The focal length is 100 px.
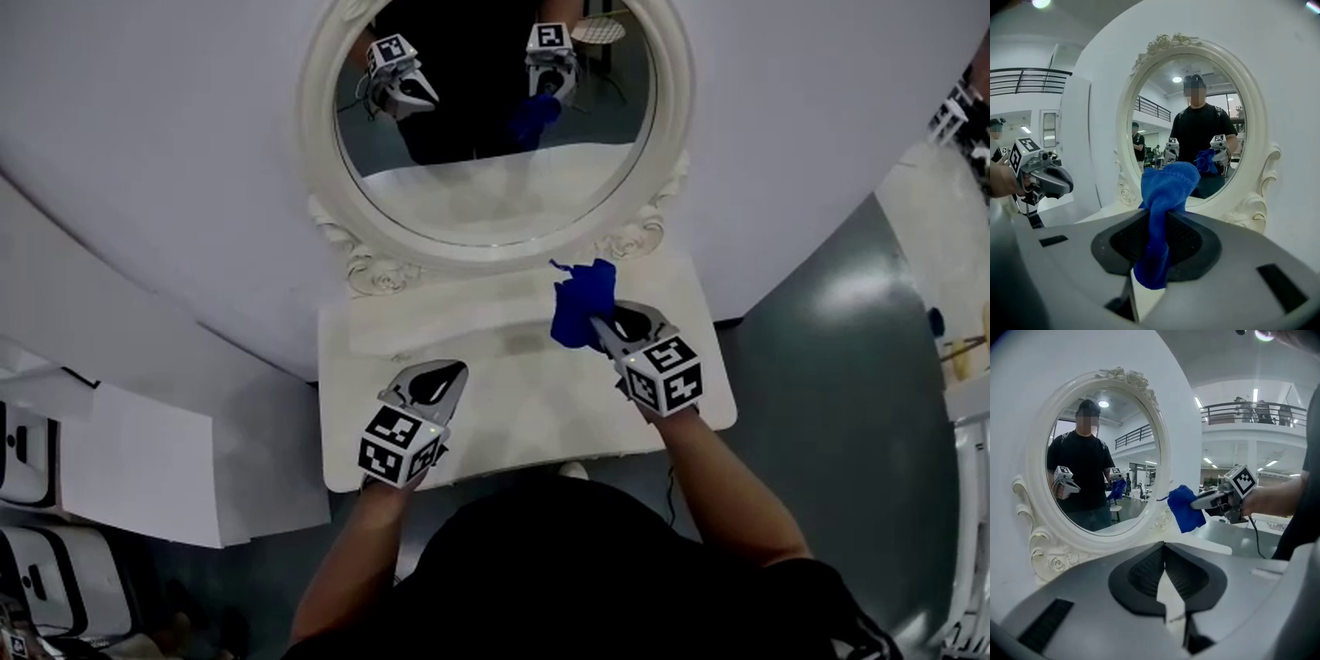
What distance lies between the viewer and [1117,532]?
38.0cm

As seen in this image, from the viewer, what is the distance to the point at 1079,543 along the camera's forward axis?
23.4cm

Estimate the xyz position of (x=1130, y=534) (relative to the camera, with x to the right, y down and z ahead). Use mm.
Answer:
(-103, 167, 389)

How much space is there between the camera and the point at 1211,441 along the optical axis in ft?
8.505

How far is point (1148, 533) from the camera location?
19.04 inches

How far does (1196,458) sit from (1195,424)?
35.4cm

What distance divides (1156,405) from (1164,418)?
3.54 inches

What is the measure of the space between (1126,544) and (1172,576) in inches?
13.03

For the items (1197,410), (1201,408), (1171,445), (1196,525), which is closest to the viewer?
(1196,525)

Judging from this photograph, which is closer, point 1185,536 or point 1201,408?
point 1185,536

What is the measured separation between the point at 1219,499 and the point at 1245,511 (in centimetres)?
9.4

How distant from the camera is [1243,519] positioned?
22.2 cm

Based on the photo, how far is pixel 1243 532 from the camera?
1927mm

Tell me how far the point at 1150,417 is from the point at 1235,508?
1.681ft

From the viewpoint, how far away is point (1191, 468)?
0.823 meters

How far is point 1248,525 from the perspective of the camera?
6.598 ft

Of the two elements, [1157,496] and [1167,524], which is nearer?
[1157,496]

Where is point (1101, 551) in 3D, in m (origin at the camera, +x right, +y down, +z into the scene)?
(-0.186, 0.190, 0.286)

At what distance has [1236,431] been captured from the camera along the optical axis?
189.9cm

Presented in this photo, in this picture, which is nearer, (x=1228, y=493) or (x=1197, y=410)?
(x=1228, y=493)

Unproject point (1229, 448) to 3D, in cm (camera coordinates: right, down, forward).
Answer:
(279.6, -176.6, 289.2)

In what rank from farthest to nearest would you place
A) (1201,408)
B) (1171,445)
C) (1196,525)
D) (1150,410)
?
(1201,408) → (1171,445) → (1150,410) → (1196,525)

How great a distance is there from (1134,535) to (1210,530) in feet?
8.100
